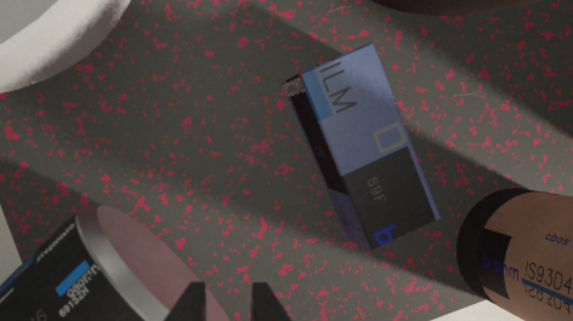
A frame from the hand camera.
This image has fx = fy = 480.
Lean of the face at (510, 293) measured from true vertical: 0 degrees
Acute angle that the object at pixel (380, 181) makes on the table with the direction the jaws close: 65 degrees
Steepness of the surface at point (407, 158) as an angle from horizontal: 0 degrees
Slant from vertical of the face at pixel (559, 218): 0 degrees
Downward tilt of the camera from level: 77 degrees
